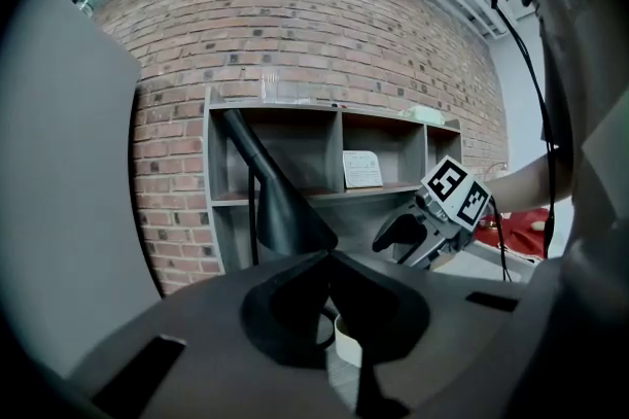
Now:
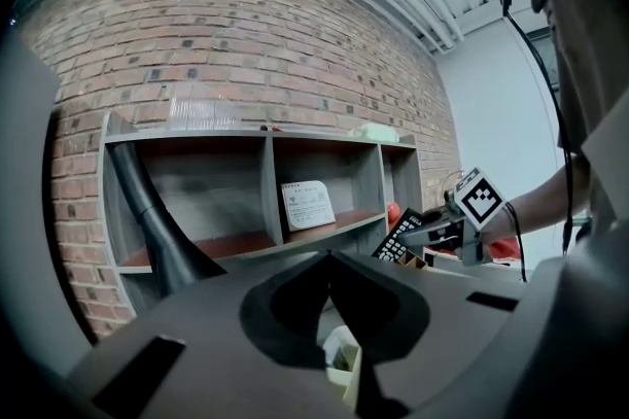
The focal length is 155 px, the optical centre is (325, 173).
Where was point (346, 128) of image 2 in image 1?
[396, 108]
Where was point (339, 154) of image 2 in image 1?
[389, 132]
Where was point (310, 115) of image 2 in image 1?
[366, 96]
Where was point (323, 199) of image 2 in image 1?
[374, 166]
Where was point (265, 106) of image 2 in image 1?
[328, 87]
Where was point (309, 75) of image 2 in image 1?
[364, 60]
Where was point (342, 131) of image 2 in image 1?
[393, 111]
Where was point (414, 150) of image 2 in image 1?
[458, 135]
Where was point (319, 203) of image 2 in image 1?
[371, 169]
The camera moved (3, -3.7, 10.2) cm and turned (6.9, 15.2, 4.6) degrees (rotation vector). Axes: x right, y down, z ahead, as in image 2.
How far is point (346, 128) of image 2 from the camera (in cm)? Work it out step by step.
In image 1: (396, 108)
Lens distortion: too large to triangulate
Estimated depth ≈ 56.5 cm
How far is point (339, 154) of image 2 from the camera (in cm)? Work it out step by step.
In image 1: (389, 132)
Lens distortion: small
With the camera's turn undone = (389, 132) rotated by (-6.9, -15.2, -4.6) degrees = (341, 151)
Parallax in y = 151 − 154 = -3 px, too small to triangulate
Estimated depth ≈ 52.3 cm
